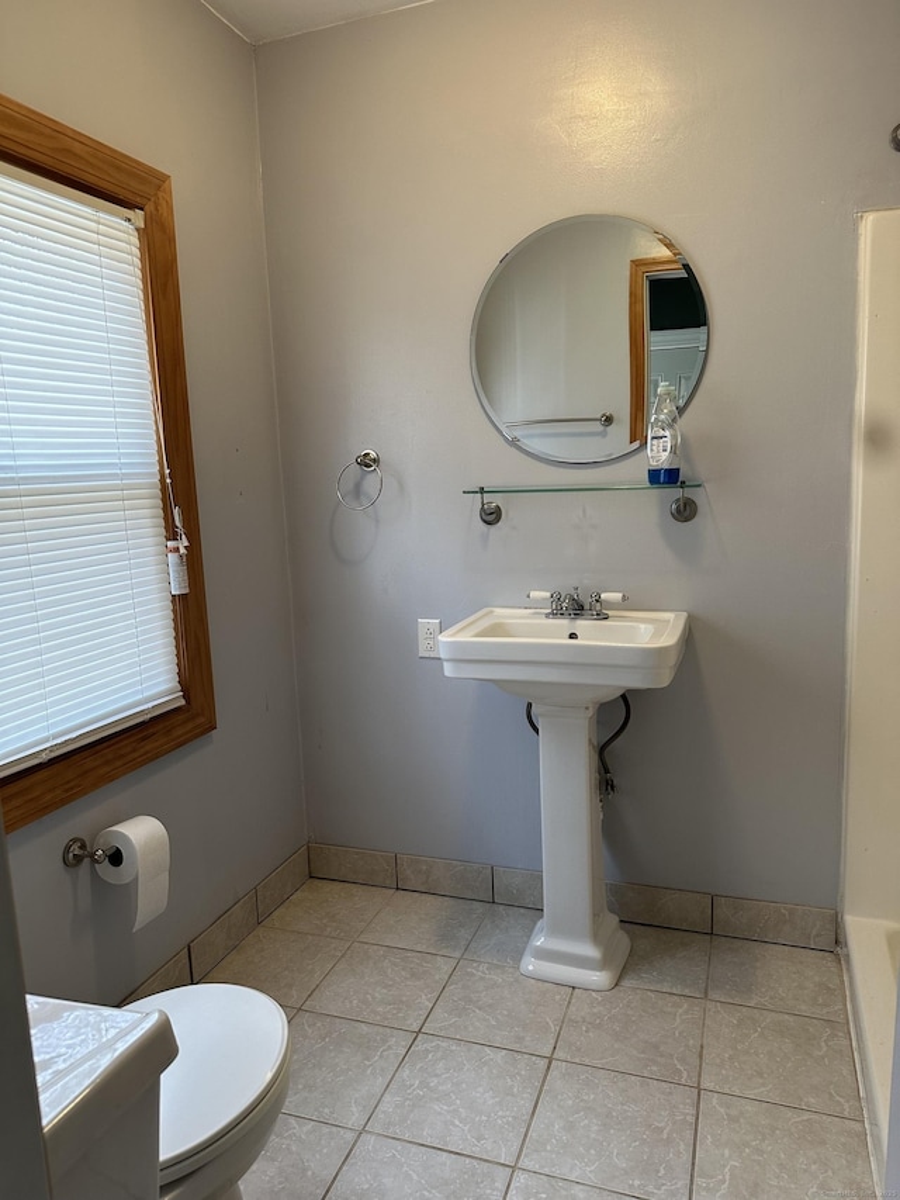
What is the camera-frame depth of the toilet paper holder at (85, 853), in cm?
180.0
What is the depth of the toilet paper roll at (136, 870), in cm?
181.5
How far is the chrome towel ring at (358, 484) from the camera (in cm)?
246.7
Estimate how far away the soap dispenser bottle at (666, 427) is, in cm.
211.3
